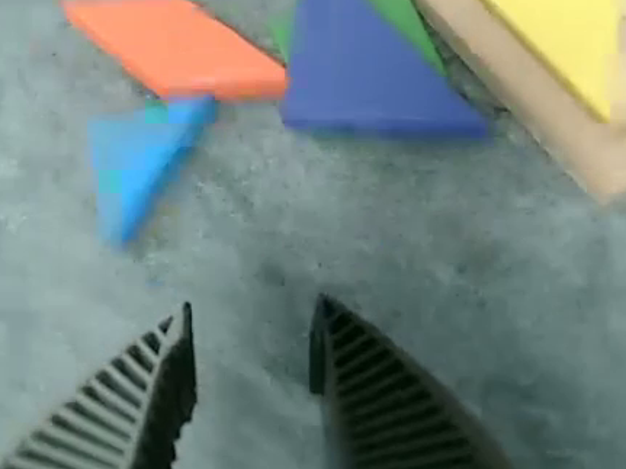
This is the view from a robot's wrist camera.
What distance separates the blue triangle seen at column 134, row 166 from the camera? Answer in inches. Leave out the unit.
6.4
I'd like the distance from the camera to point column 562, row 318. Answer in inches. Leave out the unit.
6.0
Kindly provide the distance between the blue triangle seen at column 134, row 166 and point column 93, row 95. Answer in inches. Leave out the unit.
1.1
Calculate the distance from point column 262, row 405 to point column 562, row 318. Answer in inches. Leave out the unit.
2.7
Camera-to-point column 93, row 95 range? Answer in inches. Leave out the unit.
6.8
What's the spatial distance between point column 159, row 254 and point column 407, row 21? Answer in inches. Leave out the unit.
3.2
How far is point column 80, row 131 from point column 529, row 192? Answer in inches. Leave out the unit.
4.5
